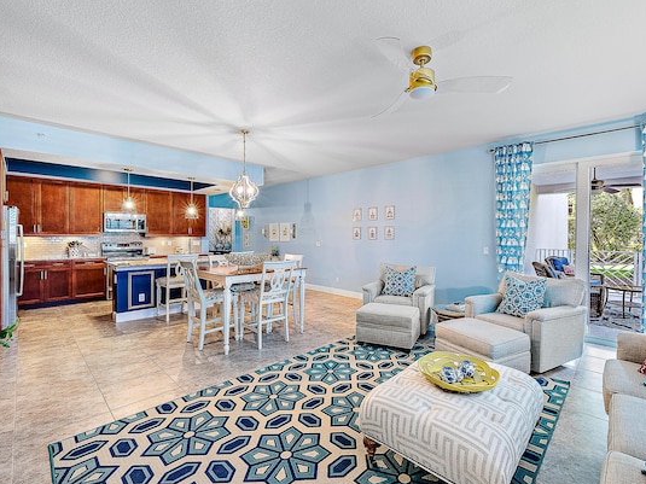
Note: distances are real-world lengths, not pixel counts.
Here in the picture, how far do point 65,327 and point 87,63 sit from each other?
373 centimetres

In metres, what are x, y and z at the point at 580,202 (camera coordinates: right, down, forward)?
(3.33, -0.51, 4.07)

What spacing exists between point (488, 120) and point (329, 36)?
7.96 feet

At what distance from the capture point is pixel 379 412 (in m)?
1.78

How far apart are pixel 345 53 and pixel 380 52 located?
26 cm

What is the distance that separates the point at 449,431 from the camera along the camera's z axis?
1.53 m

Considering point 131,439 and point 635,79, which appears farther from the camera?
point 635,79

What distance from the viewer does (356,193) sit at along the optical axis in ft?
22.3

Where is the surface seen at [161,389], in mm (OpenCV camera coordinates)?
(-1351, 1244, 2856)

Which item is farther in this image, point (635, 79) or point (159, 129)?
point (159, 129)

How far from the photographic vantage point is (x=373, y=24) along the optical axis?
213cm

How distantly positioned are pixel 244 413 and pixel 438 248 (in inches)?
160

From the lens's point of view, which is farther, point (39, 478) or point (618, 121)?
point (618, 121)

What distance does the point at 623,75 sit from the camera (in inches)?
105

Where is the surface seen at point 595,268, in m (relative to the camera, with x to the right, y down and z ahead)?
(4.20, 0.41, 4.81)

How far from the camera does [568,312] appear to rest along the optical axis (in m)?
3.05

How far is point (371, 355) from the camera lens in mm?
3486

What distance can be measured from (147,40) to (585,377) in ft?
15.0

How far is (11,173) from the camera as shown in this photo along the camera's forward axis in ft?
19.4

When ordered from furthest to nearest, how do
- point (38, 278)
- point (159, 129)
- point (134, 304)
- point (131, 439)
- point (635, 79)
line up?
point (38, 278)
point (134, 304)
point (159, 129)
point (635, 79)
point (131, 439)

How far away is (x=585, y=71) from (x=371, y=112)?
1912 mm

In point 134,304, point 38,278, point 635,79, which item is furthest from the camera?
point 38,278

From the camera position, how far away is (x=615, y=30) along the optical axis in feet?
6.87
